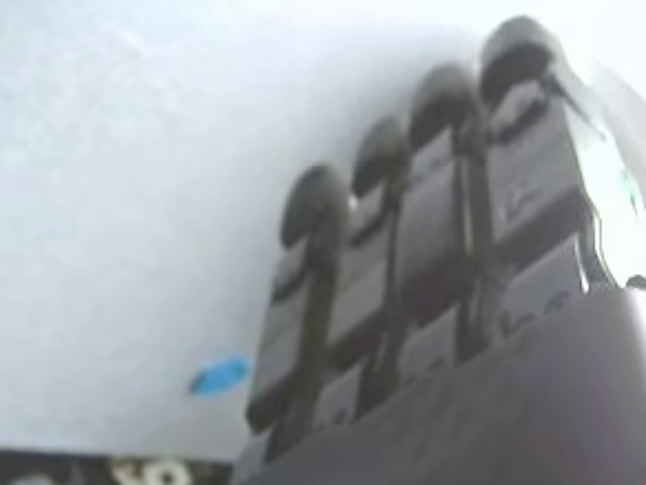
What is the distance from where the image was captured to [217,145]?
1.208ft

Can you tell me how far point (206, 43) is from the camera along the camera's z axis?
30.9cm

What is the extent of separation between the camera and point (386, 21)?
0.357 meters

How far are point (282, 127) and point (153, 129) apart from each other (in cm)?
7.5

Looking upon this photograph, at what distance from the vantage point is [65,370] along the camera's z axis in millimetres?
478

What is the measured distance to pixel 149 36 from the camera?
0.290 meters

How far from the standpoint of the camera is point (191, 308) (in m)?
0.500

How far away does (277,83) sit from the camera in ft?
1.155

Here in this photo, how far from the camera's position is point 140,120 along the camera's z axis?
32.5cm

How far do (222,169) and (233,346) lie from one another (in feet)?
0.797

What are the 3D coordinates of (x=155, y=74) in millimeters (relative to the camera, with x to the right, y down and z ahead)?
(-69, -69, 307)

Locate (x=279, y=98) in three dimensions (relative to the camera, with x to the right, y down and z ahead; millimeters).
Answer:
(-21, -70, 363)

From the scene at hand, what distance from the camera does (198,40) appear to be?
0.998 feet

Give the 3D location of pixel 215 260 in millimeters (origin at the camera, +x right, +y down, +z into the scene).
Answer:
(-68, 11, 461)

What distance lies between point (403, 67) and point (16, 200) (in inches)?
8.11
